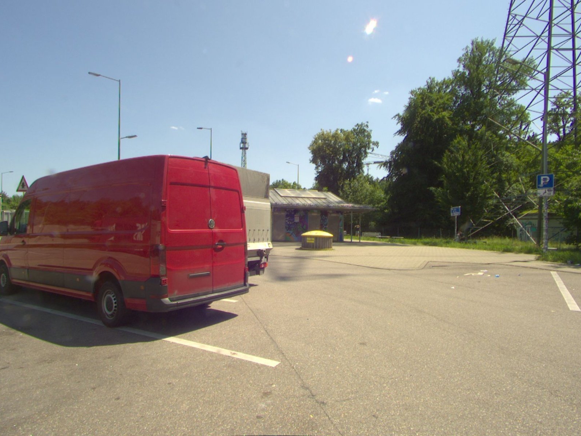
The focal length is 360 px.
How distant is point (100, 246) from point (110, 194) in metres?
0.81

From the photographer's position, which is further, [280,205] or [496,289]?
[280,205]

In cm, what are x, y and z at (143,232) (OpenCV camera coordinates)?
(-207, 19, 491)

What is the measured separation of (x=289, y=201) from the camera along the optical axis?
29081 mm

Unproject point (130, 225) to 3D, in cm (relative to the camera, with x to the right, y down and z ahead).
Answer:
(-235, 10, 512)

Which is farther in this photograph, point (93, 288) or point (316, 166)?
point (316, 166)

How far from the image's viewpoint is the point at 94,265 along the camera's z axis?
551cm

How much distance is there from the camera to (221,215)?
224 inches

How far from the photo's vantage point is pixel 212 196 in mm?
5537

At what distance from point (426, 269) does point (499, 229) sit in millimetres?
45301

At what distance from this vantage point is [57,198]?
648 cm

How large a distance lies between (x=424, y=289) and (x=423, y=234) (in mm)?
46946

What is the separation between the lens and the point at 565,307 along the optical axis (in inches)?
273

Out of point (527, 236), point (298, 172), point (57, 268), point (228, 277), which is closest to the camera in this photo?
point (228, 277)

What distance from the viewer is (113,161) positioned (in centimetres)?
553

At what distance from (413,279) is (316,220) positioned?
65.2 feet

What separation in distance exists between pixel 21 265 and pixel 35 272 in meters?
0.80

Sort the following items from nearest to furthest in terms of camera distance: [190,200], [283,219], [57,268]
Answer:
1. [190,200]
2. [57,268]
3. [283,219]

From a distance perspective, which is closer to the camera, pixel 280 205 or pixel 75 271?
pixel 75 271

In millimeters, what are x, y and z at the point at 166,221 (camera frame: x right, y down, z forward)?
(-1708, 42, 4828)

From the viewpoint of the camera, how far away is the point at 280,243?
83.9ft

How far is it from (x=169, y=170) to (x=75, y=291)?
284 centimetres

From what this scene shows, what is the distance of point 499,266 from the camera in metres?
14.5
